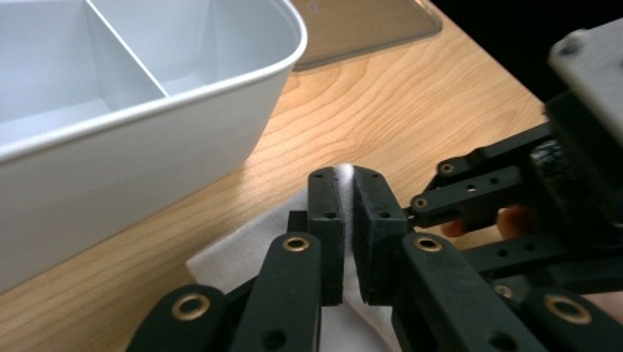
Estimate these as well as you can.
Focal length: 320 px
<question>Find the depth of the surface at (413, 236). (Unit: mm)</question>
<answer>~76 mm</answer>
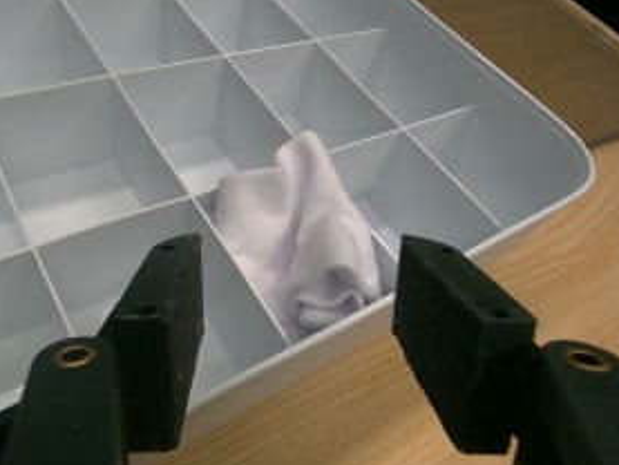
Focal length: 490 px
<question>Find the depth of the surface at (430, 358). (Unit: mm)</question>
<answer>~91 mm</answer>
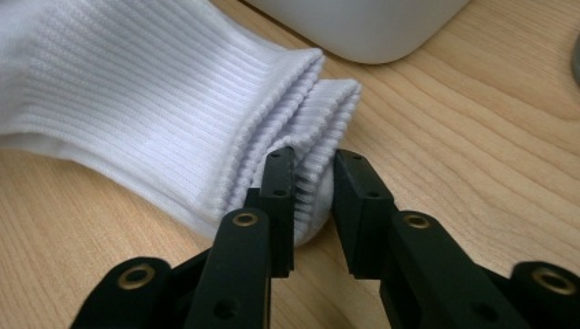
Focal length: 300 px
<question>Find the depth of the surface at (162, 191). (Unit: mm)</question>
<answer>~101 mm</answer>
